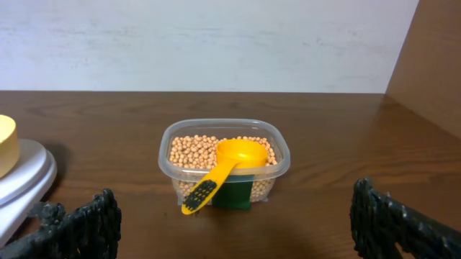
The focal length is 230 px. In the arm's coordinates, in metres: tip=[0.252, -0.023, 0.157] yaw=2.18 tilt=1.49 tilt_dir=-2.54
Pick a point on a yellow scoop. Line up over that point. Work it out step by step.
Yellow scoop: at (240, 154)
Going straight down, the gripper lands: below the image
Gap right in the image ≈ 0.021 m
Gap up in the image ≈ 0.177 m
Image right, in the arm's axes = (cos(yaw), sin(yaw)) = (cos(2.18), sin(2.18)) = (-0.572, 0.820)
Image up, in the arm's axes = (-sin(yaw), cos(yaw)) = (-0.820, -0.572)
Move = gap right × image right + gap up × image up = 0.021 × (-0.572, 0.820) + 0.177 × (-0.820, -0.572) = (-0.157, -0.084) m
Target = tip + move = (0.252, -0.023) + (-0.157, -0.084) = (0.095, -0.107) m
Distance to move = √((-0.157)² + (-0.084)²) = 0.178 m
Already lined up (within 0.02 m)? 0.178 ≥ 0.02, so no
